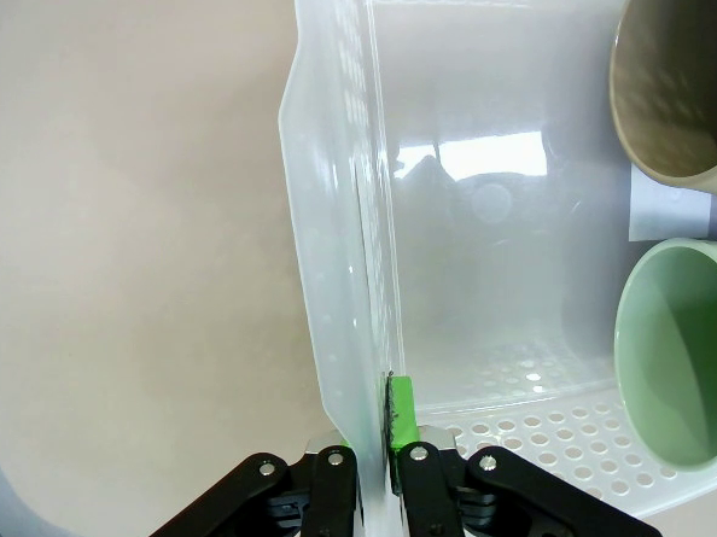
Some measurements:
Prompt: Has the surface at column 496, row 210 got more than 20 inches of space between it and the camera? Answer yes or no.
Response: no

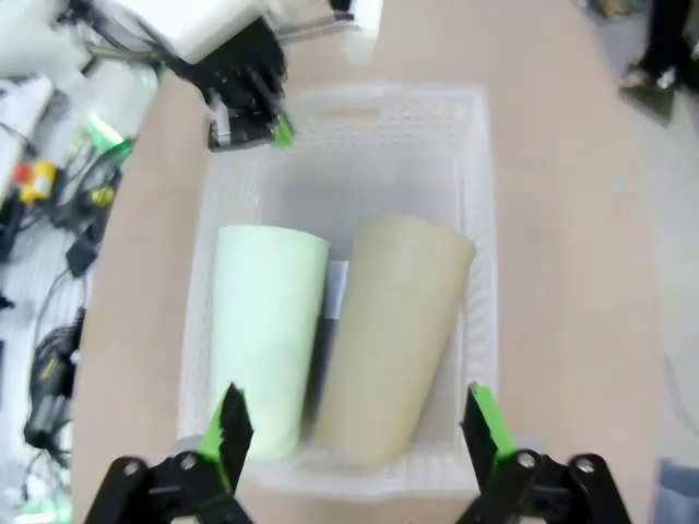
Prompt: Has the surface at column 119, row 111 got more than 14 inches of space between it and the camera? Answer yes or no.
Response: yes

